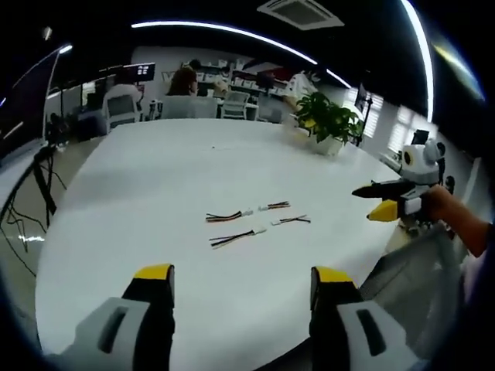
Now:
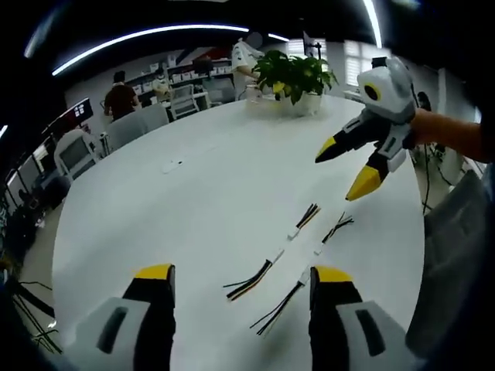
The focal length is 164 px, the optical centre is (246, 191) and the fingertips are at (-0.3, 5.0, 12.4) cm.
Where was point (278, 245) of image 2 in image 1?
[251, 209]
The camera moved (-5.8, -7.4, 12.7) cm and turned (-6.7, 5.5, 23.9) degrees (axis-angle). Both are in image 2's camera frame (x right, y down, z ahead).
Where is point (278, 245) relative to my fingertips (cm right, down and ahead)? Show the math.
Match in image 1: (251, 209)
Lens distortion: small
Without the rotation = (251, 209) rotated by (6.7, -5.5, -23.9) degrees = (239, 190)
Shift in y = 190 - 245 = -55 px
Pixels from centre = 190 - 191 = -1 px
Depth = (focal length * move down - pixels from centre * move ahead) / shift = (164 * (-7.4) - (-1) * 12.7) / (-55) = (-1213.6 - (-12.7)) / (-55) = -1200.9 / (-55) = 21.8 cm
Right of the camera ~ 4.5 cm
Down from the camera ~ 7.7 cm
From the fingertips = (right, down, depth) - fingertips = (4.5, 7.7, 21.8) - (-0.3, 5.0, 12.4) = (4.8, 2.7, 9.4) cm
Between the fingers? no
